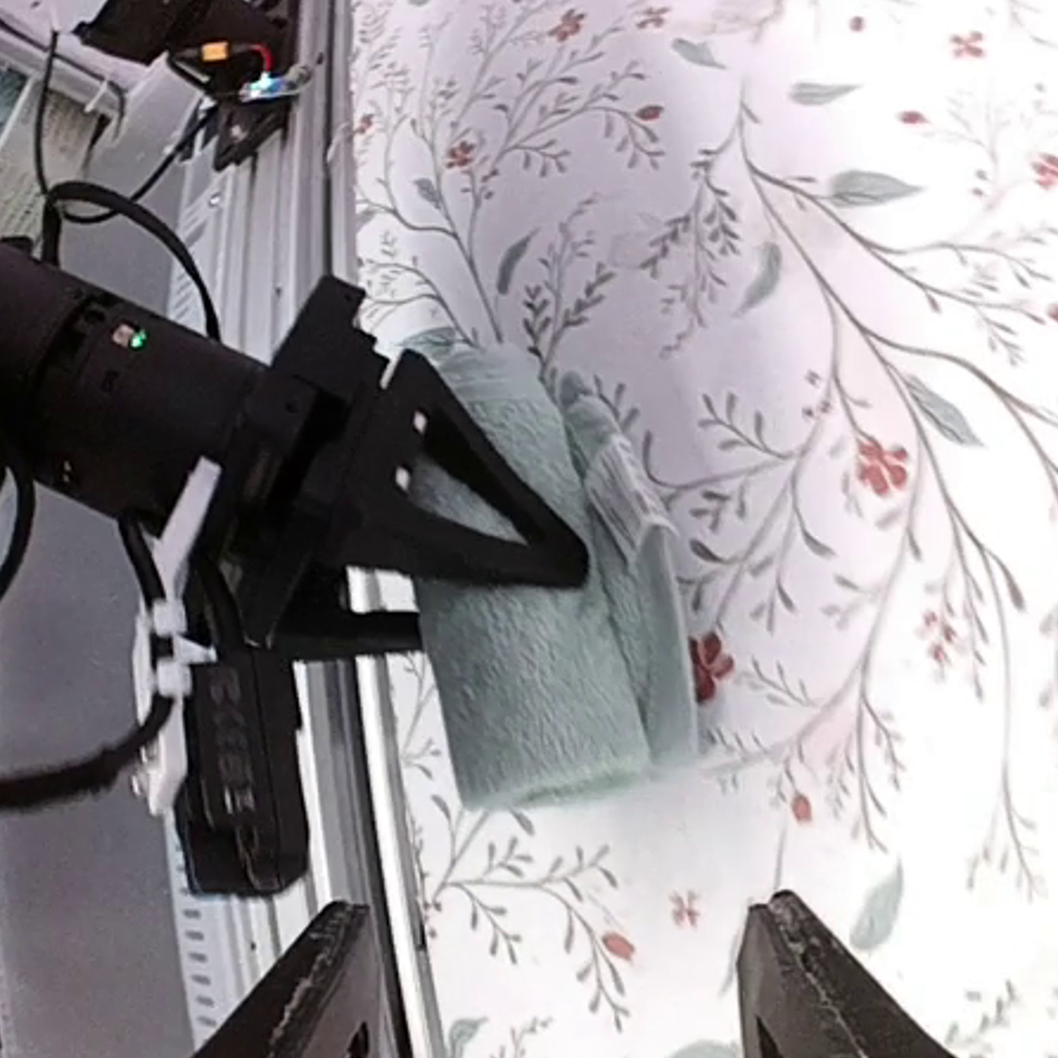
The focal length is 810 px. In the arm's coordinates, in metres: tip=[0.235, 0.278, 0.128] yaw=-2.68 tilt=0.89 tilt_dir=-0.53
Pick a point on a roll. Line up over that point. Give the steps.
Roll: at (558, 610)
Going straight down, the gripper lands at: (826, 823)
Gap right in the picture ≈ -0.059 m
Gap up in the picture ≈ 0.059 m
Picture right, in the arm's axes = (cos(yaw), sin(yaw)) = (cos(-2.68), sin(-2.68)) = (-0.895, -0.445)
Picture up, in the arm's axes = (-sin(yaw), cos(yaw)) = (0.445, -0.895)
Move = gap right · picture right + gap up · picture up = -0.059 · (-0.895, -0.445) + 0.059 · (0.445, -0.895) = (0.079, -0.027) m
Target = tip + move = (0.235, 0.278) + (0.079, -0.027) = (0.314, 0.251) m
Distance to move = √(0.079² + (-0.027)²) = 0.083 m
Lined up already (within 0.02 m)? 0.083 ≥ 0.02, so no
